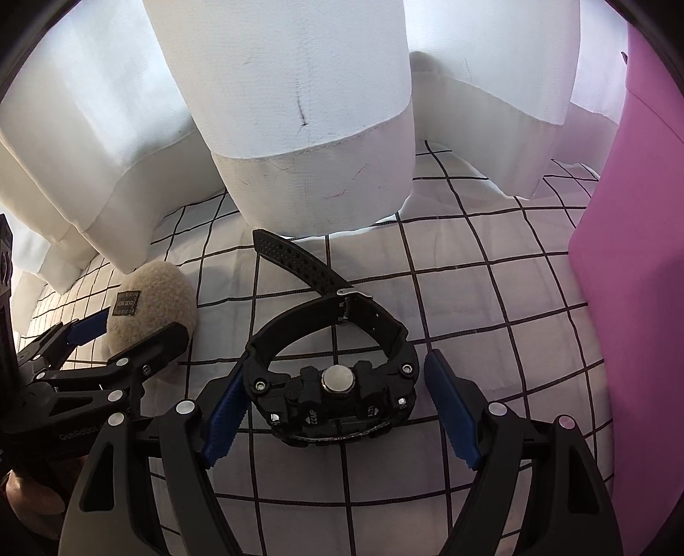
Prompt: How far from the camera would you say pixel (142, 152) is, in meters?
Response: 0.156 meters.

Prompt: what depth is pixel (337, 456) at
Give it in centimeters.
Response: It's about 10.0 centimeters away.

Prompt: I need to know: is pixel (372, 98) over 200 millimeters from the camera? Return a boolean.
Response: false

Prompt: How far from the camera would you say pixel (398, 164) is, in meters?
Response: It's about 0.134 meters away.

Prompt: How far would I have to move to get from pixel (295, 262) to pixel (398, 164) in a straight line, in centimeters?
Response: Best guess: 8.1 centimeters.

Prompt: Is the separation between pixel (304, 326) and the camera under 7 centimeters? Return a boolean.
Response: false

